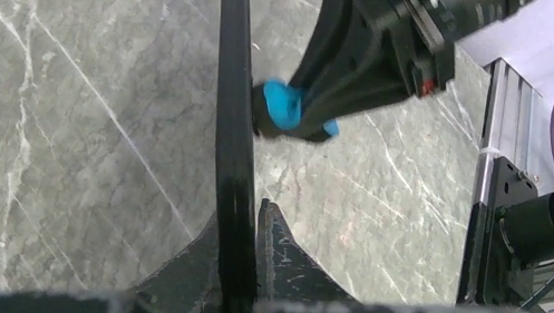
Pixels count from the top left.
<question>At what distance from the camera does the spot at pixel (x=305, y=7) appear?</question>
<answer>0.492 m.</answer>
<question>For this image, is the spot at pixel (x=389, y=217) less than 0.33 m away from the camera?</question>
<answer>No.</answer>
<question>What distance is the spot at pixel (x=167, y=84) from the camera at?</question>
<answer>0.362 m.</answer>
